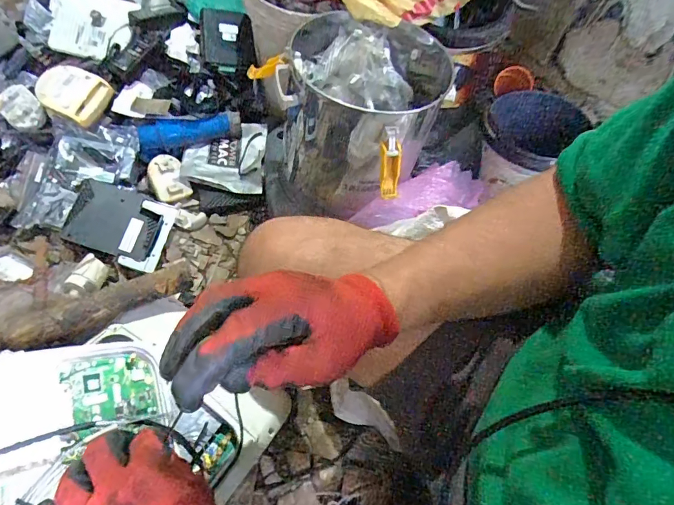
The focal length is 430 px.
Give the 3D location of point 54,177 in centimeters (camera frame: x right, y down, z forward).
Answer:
(-61.8, -16.4, 87.9)

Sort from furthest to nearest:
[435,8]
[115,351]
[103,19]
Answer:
[103,19] → [435,8] → [115,351]

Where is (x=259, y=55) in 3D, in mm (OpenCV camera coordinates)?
(-189, -473, 1011)

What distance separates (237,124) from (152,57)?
9.92 inches

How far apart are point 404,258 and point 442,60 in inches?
28.36

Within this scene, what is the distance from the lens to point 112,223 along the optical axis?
2.880 ft

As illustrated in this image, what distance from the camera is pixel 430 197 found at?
2.703 feet

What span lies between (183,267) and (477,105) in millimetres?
806

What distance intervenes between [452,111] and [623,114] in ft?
2.654

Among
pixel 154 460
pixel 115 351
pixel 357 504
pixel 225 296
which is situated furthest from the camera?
pixel 357 504

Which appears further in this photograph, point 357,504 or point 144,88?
point 144,88

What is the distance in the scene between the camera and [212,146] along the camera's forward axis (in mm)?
1006

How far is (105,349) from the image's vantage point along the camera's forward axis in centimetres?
39.8

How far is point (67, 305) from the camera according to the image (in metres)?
0.432

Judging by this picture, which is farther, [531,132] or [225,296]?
[531,132]

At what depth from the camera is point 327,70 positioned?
79.8cm

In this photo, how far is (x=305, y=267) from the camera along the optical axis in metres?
0.371

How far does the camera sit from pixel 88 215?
2.849ft

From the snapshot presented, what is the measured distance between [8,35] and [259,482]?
1.202 m

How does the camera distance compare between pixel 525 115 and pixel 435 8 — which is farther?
pixel 525 115

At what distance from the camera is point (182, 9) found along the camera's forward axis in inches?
41.19

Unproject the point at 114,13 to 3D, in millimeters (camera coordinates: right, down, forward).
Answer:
(-539, -578, 983)

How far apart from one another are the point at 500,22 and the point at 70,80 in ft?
3.286
